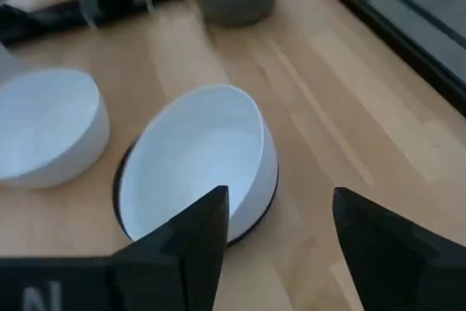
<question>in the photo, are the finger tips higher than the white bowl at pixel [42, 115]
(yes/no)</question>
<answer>no</answer>
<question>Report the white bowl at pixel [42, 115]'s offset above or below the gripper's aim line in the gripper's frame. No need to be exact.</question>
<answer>down 3 cm</answer>
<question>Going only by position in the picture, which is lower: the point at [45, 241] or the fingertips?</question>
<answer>the point at [45, 241]</answer>
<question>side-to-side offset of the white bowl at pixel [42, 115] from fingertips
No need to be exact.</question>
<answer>left 31 cm</answer>
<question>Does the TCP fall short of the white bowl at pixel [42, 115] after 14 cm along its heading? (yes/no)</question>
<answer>yes</answer>
